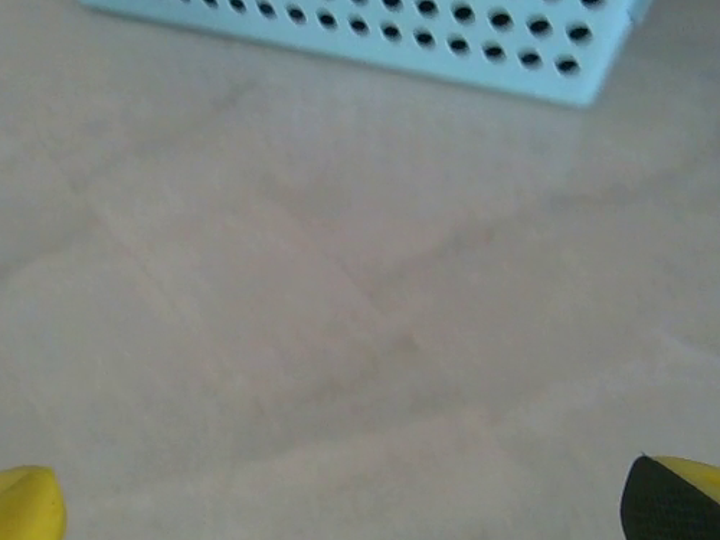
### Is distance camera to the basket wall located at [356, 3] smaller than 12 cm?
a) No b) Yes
a

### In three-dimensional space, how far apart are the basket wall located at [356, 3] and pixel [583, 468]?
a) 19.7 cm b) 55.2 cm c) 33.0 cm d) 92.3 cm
a

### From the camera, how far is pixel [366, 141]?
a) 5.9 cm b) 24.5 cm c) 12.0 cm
b

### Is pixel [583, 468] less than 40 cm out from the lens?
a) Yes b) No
a

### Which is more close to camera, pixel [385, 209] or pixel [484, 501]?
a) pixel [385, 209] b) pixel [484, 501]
b

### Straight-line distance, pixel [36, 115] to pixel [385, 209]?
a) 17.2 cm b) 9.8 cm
a

